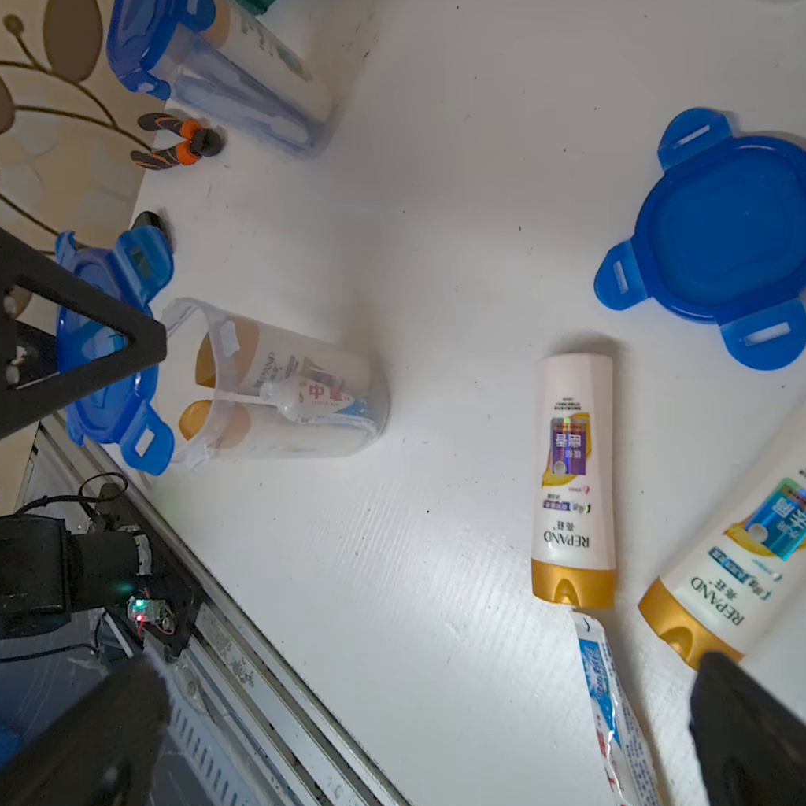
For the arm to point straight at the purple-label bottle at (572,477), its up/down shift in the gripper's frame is 6.8 centimeters down.
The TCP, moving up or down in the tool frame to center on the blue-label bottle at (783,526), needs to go 5.4 centimeters down.
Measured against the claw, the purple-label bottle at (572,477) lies right.
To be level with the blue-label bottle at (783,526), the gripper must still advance 10.4 centimeters.
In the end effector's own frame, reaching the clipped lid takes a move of 17.0 centimeters to the left, 13.5 centimeters up and 32.7 centimeters forward.
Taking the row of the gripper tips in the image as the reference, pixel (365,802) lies below it.
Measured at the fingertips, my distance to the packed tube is 22.8 centimeters.
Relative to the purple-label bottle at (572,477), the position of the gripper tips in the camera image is lower.
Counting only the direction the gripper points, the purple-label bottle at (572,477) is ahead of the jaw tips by 15.4 centimeters.
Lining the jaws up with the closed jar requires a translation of 13.6 centimeters to the left and 11.6 centimeters up.
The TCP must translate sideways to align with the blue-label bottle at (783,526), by 14.5 centimeters to the right.
